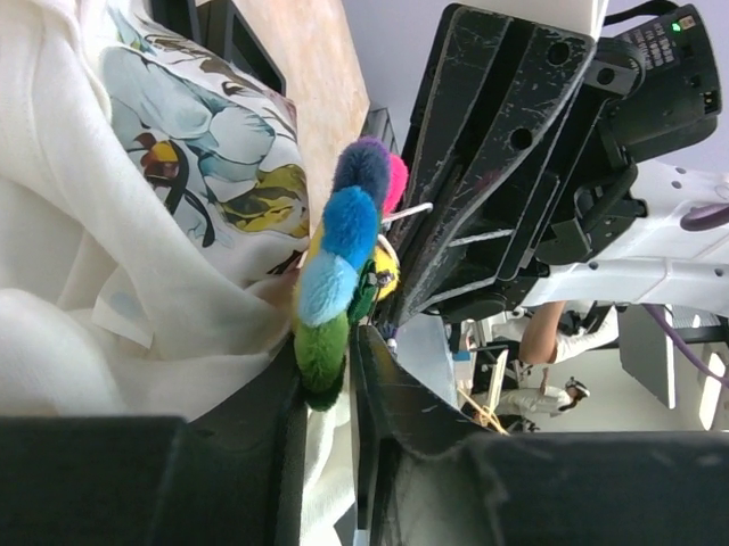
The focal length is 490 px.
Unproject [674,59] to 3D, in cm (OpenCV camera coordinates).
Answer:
(14.4, -9.9, 23.5)

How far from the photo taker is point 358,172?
109mm

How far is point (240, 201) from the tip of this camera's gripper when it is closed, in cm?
5.2

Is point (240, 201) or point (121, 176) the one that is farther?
point (240, 201)

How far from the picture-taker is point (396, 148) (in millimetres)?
719

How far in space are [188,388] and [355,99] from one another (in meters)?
0.484

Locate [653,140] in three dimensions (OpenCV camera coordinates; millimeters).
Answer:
(150, -69, 263)

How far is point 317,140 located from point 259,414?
35.4cm

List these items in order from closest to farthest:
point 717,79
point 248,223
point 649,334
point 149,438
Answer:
point 149,438, point 248,223, point 717,79, point 649,334

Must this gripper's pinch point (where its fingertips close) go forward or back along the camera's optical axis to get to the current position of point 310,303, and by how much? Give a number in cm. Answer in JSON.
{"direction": "back", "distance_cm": 4.4}

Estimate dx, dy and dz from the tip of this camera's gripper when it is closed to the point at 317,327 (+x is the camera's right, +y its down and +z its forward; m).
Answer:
(-0.001, -0.008, -0.041)

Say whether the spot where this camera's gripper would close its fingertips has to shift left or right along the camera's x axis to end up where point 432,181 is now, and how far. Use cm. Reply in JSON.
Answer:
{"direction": "right", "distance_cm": 3.4}

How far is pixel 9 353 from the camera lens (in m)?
0.085

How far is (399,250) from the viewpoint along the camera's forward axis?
0.581ft

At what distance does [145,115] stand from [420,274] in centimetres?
10.6

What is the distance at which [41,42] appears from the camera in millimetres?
119

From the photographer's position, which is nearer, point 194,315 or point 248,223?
point 194,315

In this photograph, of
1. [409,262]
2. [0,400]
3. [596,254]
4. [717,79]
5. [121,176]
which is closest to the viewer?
[0,400]

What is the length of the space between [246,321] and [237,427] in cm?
6.4

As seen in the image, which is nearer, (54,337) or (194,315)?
(54,337)

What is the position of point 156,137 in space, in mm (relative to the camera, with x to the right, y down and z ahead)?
(-65, -43, 150)

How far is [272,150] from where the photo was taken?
159mm

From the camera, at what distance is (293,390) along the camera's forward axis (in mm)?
104

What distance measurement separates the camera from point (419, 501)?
0.204 feet

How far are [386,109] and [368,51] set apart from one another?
3.35 inches

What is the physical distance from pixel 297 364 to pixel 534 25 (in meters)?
0.153

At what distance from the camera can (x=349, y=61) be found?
542 mm
